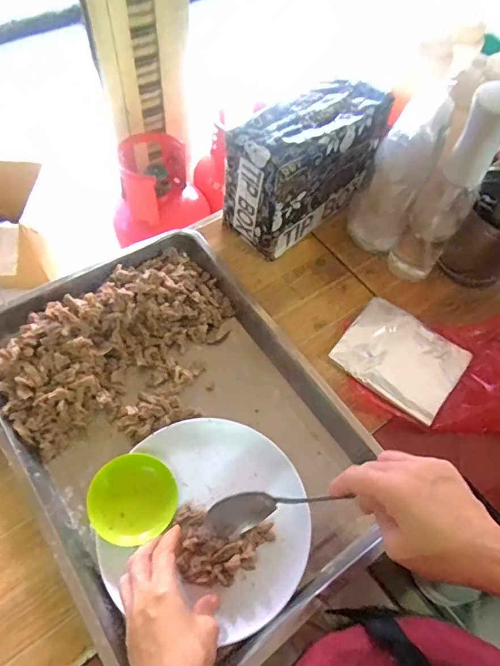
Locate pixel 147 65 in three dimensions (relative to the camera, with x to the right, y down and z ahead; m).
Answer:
(-0.266, -0.694, 1.174)

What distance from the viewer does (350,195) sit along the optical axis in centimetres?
72.7

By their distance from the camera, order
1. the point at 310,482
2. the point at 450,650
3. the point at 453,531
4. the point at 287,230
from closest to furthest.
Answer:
the point at 453,531 → the point at 450,650 → the point at 310,482 → the point at 287,230

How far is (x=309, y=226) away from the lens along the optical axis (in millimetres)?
696

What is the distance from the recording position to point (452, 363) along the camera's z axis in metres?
0.612

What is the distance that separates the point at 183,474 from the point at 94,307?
22.6 cm

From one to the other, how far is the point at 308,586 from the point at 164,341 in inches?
12.96

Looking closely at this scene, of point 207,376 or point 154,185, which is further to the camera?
point 154,185

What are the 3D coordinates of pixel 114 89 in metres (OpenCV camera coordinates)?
(-0.333, -0.601, 1.116)

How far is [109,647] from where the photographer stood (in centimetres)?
40.2

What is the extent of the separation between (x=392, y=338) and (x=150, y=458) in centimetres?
35.6

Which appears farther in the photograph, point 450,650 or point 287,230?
point 287,230

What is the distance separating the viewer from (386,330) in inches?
24.72

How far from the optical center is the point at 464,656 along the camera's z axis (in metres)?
0.355

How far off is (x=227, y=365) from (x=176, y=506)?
0.187 meters

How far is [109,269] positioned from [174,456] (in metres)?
0.273

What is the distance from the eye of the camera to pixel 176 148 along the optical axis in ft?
4.025

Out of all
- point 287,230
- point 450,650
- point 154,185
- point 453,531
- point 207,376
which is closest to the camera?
point 453,531

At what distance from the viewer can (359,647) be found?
383 mm

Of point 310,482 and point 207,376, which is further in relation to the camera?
point 207,376

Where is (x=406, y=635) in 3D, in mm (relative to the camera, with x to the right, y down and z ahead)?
(136, 264, 394)

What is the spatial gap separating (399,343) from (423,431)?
4.84 inches

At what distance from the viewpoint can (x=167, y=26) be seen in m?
1.119
